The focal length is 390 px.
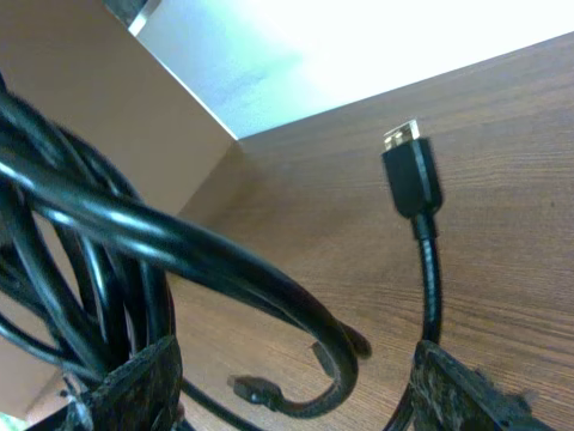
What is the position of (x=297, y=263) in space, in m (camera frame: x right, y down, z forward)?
(0.014, 0.066, 0.529)

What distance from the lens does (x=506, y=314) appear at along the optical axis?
29.8cm

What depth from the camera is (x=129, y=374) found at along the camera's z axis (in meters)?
0.072

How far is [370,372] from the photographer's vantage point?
0.344m

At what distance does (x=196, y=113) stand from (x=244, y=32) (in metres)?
0.326

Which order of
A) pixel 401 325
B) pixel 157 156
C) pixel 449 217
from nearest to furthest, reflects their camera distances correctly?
1. pixel 401 325
2. pixel 449 217
3. pixel 157 156

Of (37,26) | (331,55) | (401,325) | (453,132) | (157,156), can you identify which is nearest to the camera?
(401,325)

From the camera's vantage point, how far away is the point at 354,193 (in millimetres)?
551

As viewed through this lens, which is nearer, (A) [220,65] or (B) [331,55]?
(B) [331,55]

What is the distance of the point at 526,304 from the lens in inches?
11.50

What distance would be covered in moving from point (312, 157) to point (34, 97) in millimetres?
587

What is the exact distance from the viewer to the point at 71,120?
2.784 feet

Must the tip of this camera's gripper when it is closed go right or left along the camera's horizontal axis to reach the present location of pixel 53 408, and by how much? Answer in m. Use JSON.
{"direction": "left", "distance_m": 0.437}

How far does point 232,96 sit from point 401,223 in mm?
656

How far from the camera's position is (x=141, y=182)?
3.124ft

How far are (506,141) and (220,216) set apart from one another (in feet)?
1.847

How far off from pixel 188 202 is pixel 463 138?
2.399 ft

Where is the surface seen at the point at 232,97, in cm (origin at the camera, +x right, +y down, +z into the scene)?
(-13.4, -29.2, 96.7)

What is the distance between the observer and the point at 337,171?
2.040 ft

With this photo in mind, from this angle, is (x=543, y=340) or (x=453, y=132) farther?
(x=453, y=132)

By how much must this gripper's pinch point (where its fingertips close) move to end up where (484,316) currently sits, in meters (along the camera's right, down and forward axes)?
(0.158, 0.047, 0.214)

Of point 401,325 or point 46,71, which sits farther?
point 46,71

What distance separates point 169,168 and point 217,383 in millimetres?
651

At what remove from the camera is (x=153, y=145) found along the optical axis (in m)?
0.970

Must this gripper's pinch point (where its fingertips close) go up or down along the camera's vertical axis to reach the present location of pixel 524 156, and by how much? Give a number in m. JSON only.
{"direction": "up", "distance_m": 0.096}

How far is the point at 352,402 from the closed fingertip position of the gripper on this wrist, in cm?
28.0

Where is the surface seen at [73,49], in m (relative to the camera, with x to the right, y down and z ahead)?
(-0.462, -0.360, 0.849)
